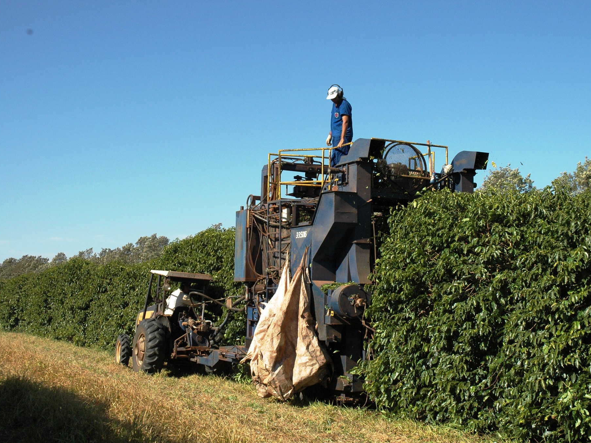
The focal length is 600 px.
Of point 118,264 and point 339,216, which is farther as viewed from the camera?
point 118,264

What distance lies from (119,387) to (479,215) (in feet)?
18.5

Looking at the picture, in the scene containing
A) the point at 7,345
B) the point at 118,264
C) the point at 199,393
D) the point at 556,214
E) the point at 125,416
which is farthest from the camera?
the point at 118,264

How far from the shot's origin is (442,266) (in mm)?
6667

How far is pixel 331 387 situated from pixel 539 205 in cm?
390

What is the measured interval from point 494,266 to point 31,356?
32.9 feet

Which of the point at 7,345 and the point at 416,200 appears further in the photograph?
the point at 7,345

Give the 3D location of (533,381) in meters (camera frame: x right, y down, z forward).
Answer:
(2.21, 1.49, 5.51)

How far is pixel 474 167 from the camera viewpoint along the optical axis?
29.1 ft

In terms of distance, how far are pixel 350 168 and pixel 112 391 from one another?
4.52m

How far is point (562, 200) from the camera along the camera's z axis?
231 inches

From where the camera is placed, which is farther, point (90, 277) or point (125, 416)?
point (90, 277)

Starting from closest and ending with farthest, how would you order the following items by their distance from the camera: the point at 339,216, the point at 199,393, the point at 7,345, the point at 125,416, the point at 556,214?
the point at 556,214 < the point at 125,416 < the point at 339,216 < the point at 199,393 < the point at 7,345

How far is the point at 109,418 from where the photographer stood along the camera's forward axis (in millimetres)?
6797

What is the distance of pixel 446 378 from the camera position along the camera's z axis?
6.48 metres

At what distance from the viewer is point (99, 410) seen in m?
7.14

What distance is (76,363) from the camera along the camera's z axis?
12418 millimetres

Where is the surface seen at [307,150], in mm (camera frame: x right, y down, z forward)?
(190, -1165, 9756)

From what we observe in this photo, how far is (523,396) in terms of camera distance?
5633mm

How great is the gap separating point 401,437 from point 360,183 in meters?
3.40

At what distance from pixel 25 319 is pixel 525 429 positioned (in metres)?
22.9

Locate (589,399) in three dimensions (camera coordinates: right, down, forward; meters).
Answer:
(2.57, 1.55, 5.16)

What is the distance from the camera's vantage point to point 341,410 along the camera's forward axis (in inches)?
313
